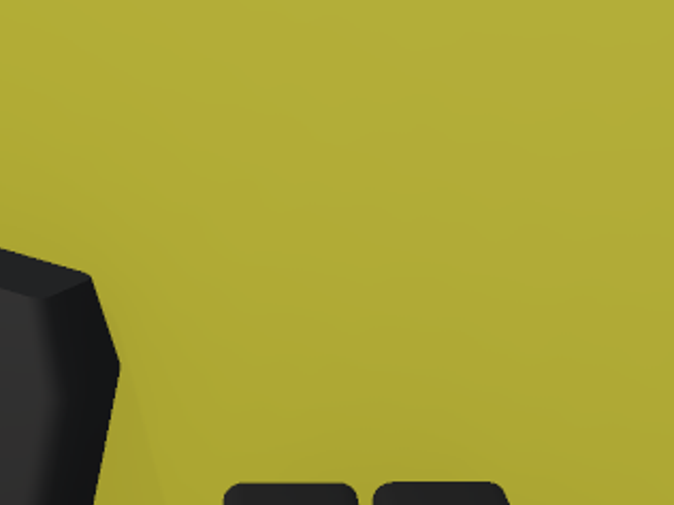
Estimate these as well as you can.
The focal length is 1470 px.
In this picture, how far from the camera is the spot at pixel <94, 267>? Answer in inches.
4.2 in
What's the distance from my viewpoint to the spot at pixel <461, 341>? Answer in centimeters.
10.1 cm
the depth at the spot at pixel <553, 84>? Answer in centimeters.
9.6 cm
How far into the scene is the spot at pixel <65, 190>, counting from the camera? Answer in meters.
0.106 m
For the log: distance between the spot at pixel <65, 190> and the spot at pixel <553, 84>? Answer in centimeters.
3.6 cm
